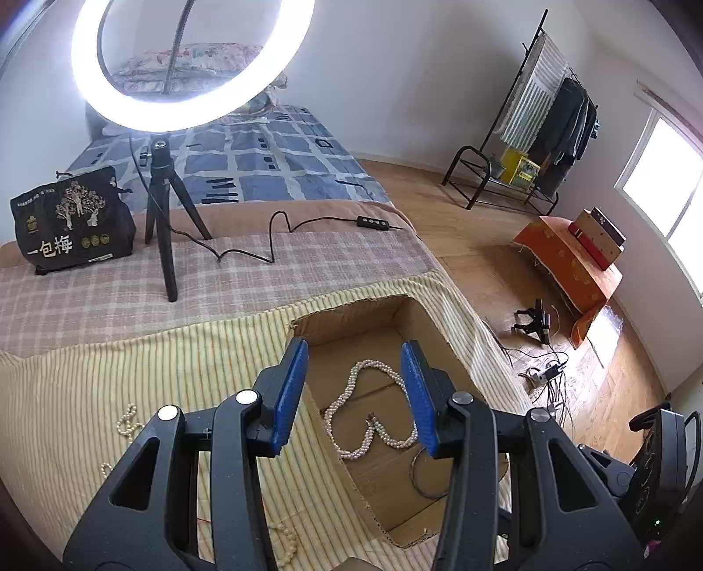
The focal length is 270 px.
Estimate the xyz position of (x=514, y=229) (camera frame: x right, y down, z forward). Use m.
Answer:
(1.229, -0.358, 1.769)

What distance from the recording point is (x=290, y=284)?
15.11 inches

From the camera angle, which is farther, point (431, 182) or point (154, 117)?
point (431, 182)

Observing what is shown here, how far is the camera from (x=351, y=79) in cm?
125.5

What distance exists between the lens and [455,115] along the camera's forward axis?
1643mm

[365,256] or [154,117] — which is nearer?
[154,117]

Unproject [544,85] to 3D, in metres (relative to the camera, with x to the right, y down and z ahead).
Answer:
(1.346, -1.341, 1.162)

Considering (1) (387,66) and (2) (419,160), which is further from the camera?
(2) (419,160)

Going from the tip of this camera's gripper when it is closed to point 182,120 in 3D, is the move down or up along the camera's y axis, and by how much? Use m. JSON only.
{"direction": "up", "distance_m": 0.198}

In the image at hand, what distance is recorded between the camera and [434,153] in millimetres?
1879

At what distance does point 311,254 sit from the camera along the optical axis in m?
0.439

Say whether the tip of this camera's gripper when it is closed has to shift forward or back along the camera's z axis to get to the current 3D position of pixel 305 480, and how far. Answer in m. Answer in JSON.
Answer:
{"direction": "forward", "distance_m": 0.079}

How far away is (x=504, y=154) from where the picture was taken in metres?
1.704

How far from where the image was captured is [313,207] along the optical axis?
531 millimetres

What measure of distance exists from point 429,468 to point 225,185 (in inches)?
25.10

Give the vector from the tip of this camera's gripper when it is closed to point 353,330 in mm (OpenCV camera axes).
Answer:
(2, 33, 207)

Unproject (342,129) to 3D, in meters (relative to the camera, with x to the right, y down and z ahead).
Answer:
(-0.060, -0.918, 1.510)

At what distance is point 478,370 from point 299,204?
1.467ft

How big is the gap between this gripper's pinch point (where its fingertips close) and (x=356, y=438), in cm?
18.4

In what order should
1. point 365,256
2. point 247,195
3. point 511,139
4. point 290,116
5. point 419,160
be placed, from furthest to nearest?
point 419,160 → point 511,139 → point 290,116 → point 247,195 → point 365,256

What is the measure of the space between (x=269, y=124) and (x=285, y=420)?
43.45 inches

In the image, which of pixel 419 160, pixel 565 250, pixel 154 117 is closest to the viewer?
pixel 154 117

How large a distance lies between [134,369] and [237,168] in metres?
0.548

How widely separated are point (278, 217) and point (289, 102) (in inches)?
46.31

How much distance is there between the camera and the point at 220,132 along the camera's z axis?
2.468ft

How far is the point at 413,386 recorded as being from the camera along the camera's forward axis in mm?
93

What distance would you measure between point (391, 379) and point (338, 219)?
332 mm
